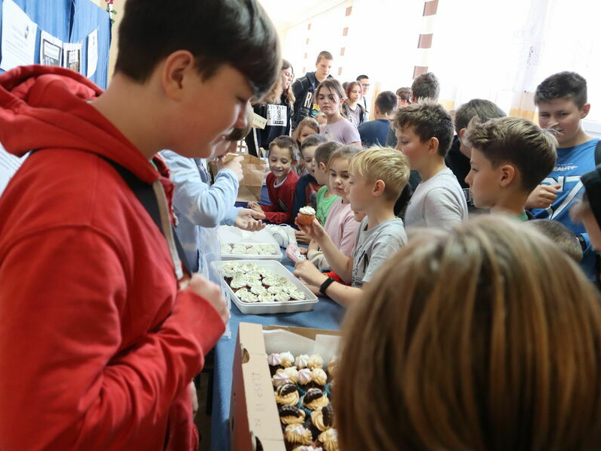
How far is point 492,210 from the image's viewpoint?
6.43 feet

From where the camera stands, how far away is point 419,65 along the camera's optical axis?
5.36 m

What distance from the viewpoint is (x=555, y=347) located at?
46 centimetres

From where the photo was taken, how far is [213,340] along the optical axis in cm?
75

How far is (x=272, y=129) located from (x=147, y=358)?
4.61m

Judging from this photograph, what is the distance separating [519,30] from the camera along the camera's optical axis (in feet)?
11.9

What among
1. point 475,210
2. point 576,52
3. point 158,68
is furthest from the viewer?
point 576,52

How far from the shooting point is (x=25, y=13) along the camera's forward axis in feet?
4.98

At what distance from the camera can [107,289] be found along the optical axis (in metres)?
0.58

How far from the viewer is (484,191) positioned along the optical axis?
1.97 m

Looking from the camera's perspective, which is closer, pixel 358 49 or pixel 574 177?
pixel 574 177

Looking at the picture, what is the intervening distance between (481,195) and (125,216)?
5.65 feet

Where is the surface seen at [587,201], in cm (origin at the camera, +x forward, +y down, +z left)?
(99, -5, -64)

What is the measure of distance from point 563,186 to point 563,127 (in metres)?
0.34

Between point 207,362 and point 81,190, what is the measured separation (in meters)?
1.73

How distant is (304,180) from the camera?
3.52m

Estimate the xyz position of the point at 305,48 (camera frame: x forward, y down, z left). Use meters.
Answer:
(13.47, -5.45, -0.15)

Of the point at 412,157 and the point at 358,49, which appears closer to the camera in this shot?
the point at 412,157

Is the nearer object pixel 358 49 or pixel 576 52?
pixel 576 52

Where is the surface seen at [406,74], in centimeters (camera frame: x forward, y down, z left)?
(607, -209, -147)

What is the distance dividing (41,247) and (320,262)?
80.1 inches

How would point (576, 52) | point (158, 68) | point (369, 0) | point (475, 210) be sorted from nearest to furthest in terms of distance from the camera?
point (158, 68) → point (475, 210) → point (576, 52) → point (369, 0)

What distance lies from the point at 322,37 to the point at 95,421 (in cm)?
1202
